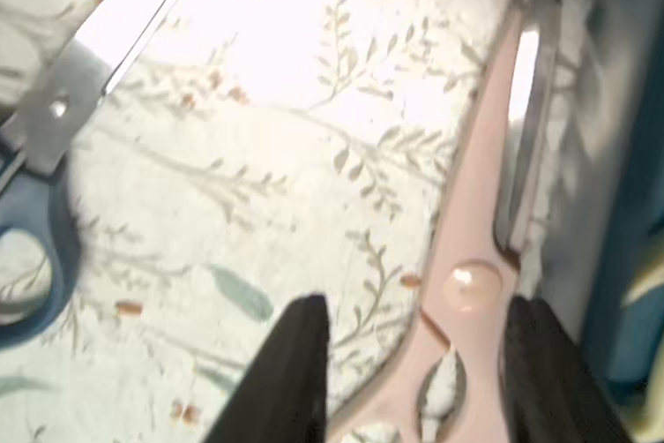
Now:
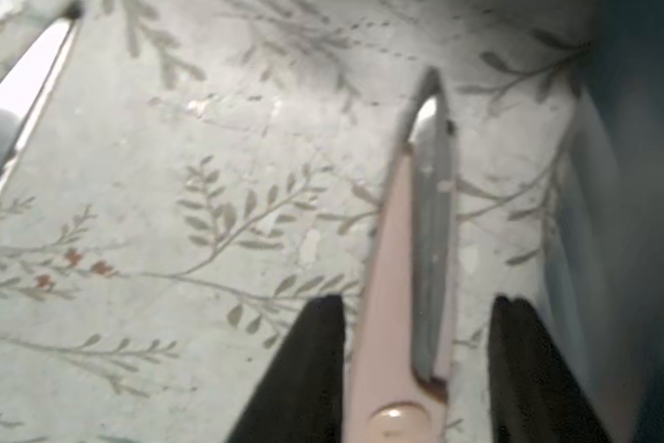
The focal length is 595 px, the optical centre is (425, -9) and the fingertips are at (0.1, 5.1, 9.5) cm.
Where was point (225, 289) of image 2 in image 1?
[337, 131]
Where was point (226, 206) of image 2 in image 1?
[351, 49]
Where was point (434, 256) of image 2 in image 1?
[526, 124]
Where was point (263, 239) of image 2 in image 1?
[377, 86]
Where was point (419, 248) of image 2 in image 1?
[514, 114]
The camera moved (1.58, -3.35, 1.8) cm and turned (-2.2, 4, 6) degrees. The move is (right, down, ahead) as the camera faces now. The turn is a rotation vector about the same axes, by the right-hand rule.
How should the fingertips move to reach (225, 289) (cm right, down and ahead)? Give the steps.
Match in image 1: (337, 131)
Lens distortion: small
Corrected for the turn = (337, 131) rotated by (2.2, -4, -6) degrees = (309, 119)
Parallax in y = 119 − 289 = -170 px
Pixels from centre = 119 − (-9) = 128 px
Depth = (focal length × move down − pixels from centre × move ahead) ÷ parallax = (595 × (-3.35) − 128 × 1.8) ÷ (-170) = (-1993.25 − 230.4) ÷ (-170) = -2223.65 ÷ (-170) = 13.1 cm
Right of the camera ≈ -4.4 cm
Down from the camera ≈ 6.1 cm
From the fingertips = (right, down, depth) − fingertips = (-4.4, 6.1, 13.1) − (0.1, 5.1, 9.5) = (-4.5, 1.0, 3.6) cm
Would closing now pinch that exact spot? no
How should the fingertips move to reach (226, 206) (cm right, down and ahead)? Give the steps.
Match in image 1: (351, 49)
Lens distortion: small
Corrected for the turn = (351, 49) rotated by (2.2, -4, -6) degrees = (314, 36)
Parallax in y = 36 − 206 = -170 px
Pixels from centre = 36 − (-9) = 45 px
Depth = (focal length × move down − pixels from centre × move ahead) ÷ parallax = (595 × (-3.35) − 45 × 1.8) ÷ (-170) = (-1993.25 − 81) ÷ (-170) = -2074.25 ÷ (-170) = 12.2 cm
Right of the camera ≈ -4.1 cm
Down from the camera ≈ 4.1 cm
From the fingertips = (right, down, depth) − fingertips = (-4.1, 4.1, 12.2) − (0.1, 5.1, 9.5) = (-4.2, -1.0, 2.7) cm
Would closing now pinch that exact spot? no
